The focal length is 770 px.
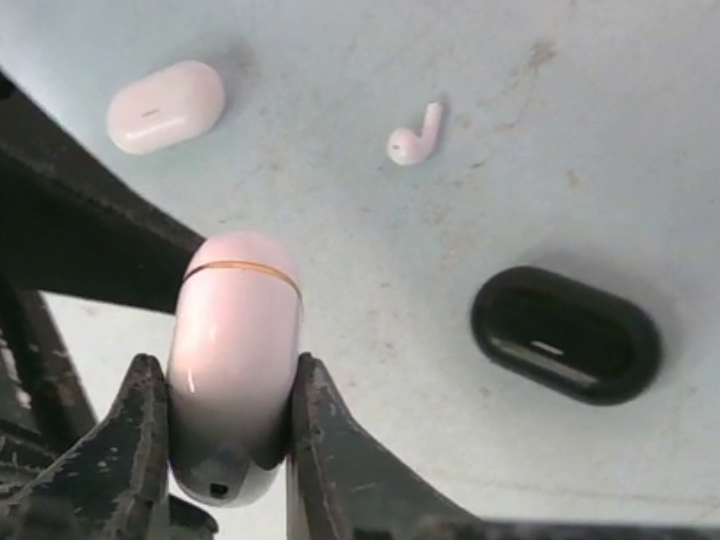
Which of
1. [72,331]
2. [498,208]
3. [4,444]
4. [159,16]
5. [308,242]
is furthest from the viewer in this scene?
[159,16]

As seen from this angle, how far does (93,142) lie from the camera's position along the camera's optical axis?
0.414 meters

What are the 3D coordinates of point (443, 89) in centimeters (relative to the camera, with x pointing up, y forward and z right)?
(7.8, 34.4, 3.5)

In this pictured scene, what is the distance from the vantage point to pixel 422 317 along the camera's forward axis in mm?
325

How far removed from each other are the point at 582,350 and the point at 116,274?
6.62 inches

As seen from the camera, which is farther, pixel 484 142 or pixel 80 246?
pixel 484 142

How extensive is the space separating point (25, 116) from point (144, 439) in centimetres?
8.7

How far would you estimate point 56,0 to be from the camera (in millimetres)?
452

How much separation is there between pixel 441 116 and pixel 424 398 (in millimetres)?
121

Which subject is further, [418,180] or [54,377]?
[54,377]

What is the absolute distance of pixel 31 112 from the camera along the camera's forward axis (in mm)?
152

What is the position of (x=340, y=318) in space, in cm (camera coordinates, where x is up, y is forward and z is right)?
(-2.1, 33.7, -1.0)

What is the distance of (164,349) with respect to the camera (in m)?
0.368

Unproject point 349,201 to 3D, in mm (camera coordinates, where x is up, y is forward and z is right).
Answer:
(31, 349, -6)

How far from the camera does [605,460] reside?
0.289 meters

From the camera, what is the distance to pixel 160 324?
1.218 feet

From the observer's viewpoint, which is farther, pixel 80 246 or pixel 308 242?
pixel 308 242

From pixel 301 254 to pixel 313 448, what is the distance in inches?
10.10

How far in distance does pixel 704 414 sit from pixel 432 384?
0.095 m

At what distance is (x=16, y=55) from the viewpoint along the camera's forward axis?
0.455 meters

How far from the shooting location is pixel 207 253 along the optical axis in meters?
0.135

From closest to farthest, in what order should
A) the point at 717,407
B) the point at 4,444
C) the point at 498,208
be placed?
the point at 4,444, the point at 717,407, the point at 498,208

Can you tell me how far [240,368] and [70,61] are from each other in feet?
1.243
